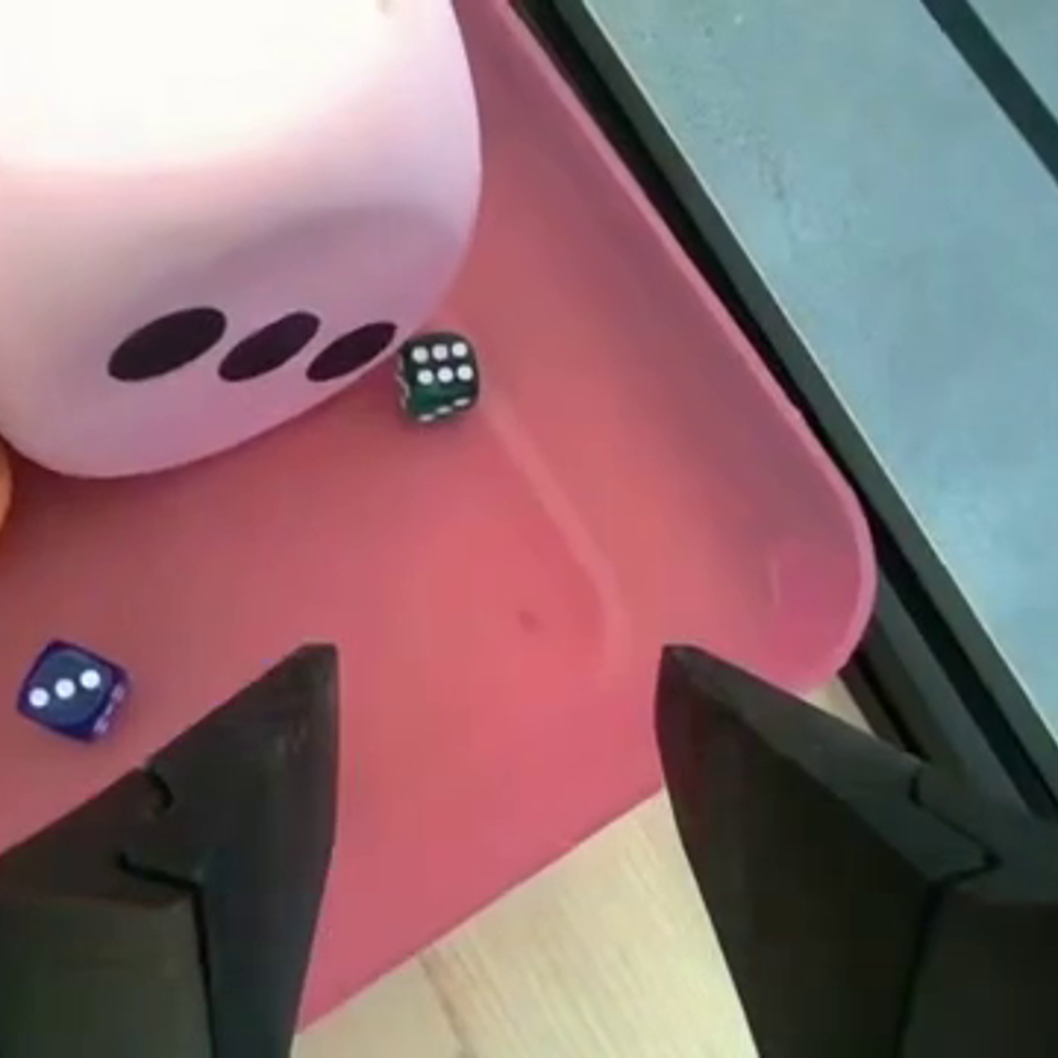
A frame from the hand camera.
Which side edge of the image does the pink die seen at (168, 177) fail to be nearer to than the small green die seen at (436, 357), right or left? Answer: right
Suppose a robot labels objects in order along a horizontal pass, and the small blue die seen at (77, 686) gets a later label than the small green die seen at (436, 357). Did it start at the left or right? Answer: right
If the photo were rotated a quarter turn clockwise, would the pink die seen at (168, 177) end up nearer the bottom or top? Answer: top
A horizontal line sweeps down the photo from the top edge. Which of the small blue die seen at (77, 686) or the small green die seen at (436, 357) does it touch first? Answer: the small green die
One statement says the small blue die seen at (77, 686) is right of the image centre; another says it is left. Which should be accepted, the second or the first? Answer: the second
